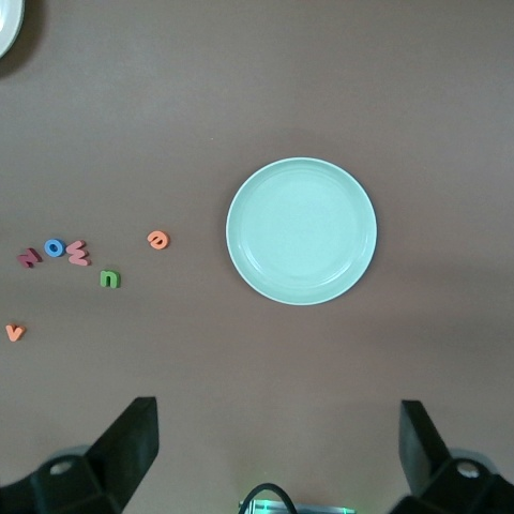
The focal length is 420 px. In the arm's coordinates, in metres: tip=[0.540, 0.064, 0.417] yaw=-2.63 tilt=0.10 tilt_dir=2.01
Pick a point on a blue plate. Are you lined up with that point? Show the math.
Blue plate: pixel (301, 222)
Spot straight below the gripper: (301, 237)
Offset right in the picture: about 0.000 m
Offset up in the picture: about 0.021 m
Picture right, in the arm's axes = (cos(yaw), sin(yaw)) = (cos(-2.63), sin(-2.63)) = (-0.872, -0.490)
Picture up, in the arm's axes = (-sin(yaw), cos(yaw)) = (0.490, -0.872)
Move = offset right * picture right + offset up * picture up = 0.000 * (-0.872, -0.490) + 0.021 * (0.490, -0.872) = (0.010, -0.018) m
New position = tip + move = (0.540, 0.064) + (0.010, -0.018) = (0.550, 0.046) m
Distance to move = sqrt(0.010^2 + (-0.018)^2) = 0.021 m
Lined up (within 0.02 m)? 0.021 >= 0.02, so no
